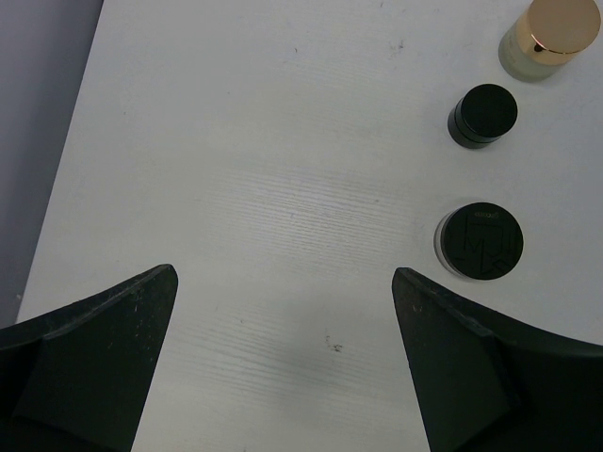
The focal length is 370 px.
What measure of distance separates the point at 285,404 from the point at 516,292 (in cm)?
21.5

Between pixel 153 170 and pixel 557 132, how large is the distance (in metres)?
0.357

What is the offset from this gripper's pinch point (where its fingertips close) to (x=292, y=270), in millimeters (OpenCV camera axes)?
(1, 16, 167)

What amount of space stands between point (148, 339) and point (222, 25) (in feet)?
1.035

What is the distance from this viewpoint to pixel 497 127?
0.944 ft

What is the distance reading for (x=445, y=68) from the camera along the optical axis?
326 millimetres

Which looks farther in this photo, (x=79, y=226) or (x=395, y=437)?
(x=79, y=226)

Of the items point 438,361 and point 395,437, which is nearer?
point 438,361

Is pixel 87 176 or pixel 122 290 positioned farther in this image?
pixel 87 176

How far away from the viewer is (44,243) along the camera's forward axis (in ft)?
1.081

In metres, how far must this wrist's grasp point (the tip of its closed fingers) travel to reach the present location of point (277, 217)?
0.175

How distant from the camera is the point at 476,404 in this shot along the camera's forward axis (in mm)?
82

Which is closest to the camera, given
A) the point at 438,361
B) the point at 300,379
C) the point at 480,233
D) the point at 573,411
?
the point at 573,411

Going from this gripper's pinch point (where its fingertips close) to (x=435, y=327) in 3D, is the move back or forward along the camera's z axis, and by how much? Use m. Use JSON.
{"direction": "back", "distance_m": 0.044}

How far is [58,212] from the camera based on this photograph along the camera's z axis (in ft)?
1.088

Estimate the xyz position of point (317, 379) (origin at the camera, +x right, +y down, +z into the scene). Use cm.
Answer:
(1.7, 12.4, 30.7)

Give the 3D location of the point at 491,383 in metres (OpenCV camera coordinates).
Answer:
(0.040, 0.031, 0.075)

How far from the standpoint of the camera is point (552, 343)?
0.238 feet

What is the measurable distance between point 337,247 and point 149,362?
21.2cm

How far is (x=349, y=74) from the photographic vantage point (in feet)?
1.082

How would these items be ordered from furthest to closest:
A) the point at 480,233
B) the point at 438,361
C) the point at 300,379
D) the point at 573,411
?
the point at 300,379, the point at 480,233, the point at 438,361, the point at 573,411

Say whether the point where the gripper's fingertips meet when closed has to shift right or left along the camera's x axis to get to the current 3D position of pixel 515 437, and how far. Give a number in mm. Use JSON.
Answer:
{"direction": "right", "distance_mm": 48}

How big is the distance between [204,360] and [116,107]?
0.243 m

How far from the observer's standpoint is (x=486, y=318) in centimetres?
9.0

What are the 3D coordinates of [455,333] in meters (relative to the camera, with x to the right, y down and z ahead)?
(0.040, 0.026, 0.092)

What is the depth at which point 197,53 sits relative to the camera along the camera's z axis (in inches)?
13.34

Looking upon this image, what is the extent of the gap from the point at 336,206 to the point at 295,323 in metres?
0.106
